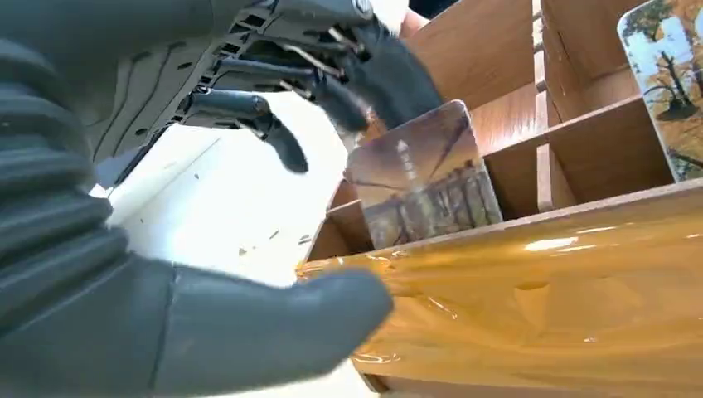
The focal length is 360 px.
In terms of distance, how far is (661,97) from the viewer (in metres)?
0.087

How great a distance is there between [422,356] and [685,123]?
0.105m

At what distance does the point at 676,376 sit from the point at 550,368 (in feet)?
0.091

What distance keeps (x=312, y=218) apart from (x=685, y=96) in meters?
0.452

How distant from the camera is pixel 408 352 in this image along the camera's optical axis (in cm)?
13.5

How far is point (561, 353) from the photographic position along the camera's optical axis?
3.85 inches

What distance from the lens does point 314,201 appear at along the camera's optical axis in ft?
1.716

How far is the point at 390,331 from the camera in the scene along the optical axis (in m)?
0.135

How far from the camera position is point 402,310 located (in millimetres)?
125

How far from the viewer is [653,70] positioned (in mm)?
88

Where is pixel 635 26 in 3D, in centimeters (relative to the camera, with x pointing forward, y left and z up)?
(8.9, -7.0, 4.4)

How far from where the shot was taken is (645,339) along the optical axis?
85 mm

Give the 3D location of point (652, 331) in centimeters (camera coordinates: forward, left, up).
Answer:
(8.3, -7.0, -3.1)
